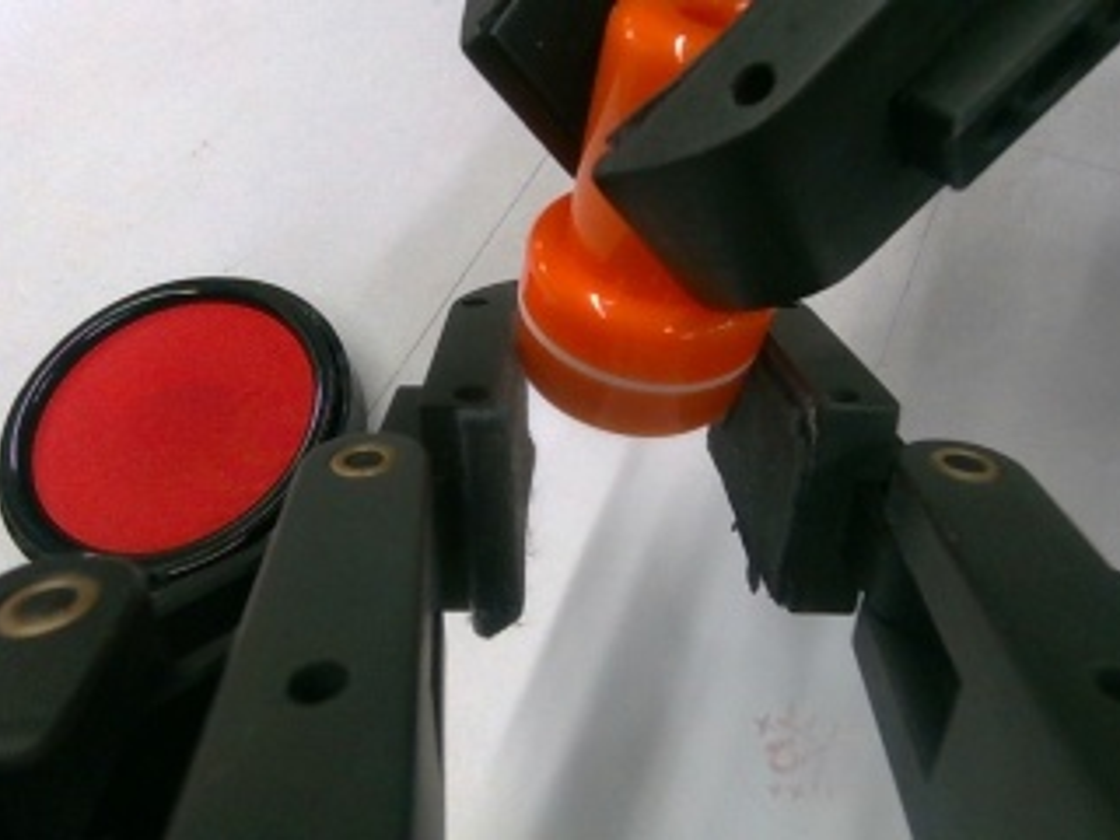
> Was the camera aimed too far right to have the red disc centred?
Yes
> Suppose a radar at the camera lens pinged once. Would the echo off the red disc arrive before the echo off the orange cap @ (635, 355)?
No
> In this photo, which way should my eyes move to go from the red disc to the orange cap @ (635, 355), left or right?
Right
